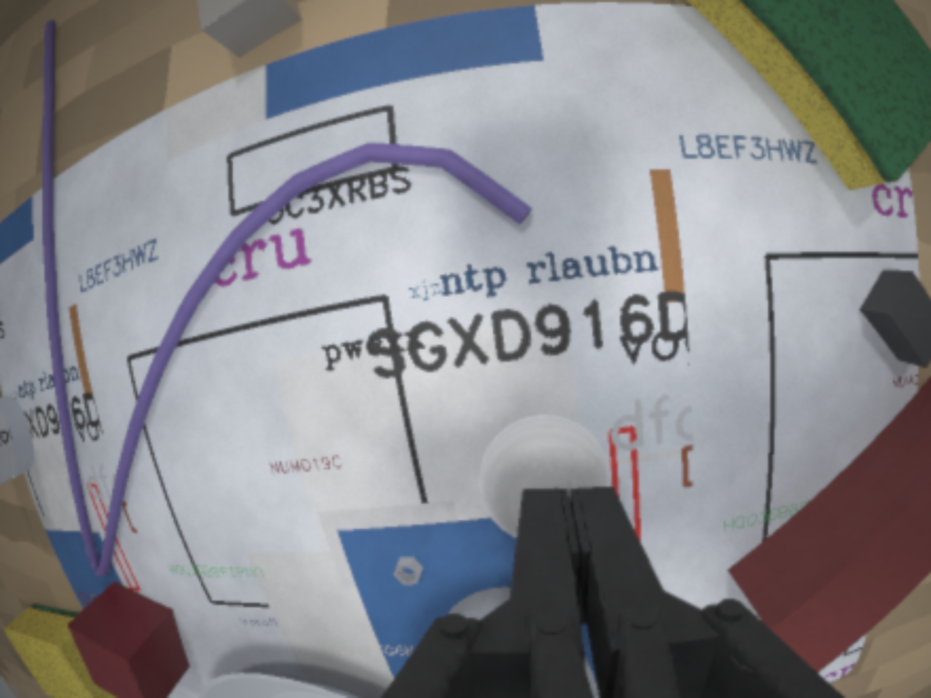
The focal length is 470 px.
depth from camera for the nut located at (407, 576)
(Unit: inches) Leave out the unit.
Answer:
6.7
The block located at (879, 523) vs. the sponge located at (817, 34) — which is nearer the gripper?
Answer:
block
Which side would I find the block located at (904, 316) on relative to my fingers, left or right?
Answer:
right
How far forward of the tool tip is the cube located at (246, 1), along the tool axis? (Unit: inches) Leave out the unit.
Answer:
0.7
